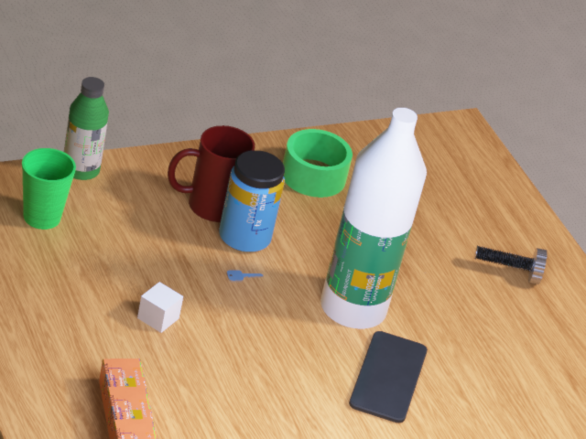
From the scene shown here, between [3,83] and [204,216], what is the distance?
58.90 inches

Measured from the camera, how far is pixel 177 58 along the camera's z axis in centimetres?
424.5

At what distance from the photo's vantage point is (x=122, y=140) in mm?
3992

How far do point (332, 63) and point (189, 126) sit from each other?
427mm

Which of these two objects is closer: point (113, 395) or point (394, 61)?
point (113, 395)

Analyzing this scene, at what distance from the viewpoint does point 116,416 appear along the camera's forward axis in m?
2.31

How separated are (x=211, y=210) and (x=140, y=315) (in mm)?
228

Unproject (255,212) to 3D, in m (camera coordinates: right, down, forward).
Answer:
(-0.049, -0.009, 2.588)

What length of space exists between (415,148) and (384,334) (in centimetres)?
26.8

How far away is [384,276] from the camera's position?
8.239 feet

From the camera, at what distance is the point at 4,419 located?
7.638 ft

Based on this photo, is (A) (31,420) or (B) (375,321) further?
(B) (375,321)

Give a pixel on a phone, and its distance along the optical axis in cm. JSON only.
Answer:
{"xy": [388, 377], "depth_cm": 248.9}

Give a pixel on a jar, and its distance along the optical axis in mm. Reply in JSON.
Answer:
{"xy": [252, 201], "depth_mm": 2577}

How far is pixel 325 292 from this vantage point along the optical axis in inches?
101.01

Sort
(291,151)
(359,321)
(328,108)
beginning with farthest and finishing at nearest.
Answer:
(328,108) → (291,151) → (359,321)

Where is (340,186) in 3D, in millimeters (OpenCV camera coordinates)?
(65, -46, 2763)

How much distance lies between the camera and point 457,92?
4.33 metres

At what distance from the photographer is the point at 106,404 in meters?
2.35
